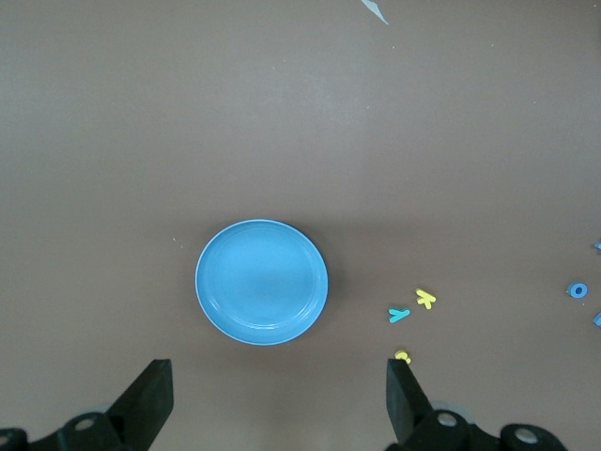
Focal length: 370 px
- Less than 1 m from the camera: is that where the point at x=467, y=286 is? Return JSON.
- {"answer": true}
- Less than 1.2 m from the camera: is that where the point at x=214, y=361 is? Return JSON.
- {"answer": true}
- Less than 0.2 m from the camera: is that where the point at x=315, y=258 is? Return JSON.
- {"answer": false}
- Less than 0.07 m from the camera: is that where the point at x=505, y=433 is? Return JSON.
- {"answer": false}
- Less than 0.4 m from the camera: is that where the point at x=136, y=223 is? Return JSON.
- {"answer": false}
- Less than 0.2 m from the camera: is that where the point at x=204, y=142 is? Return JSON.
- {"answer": false}
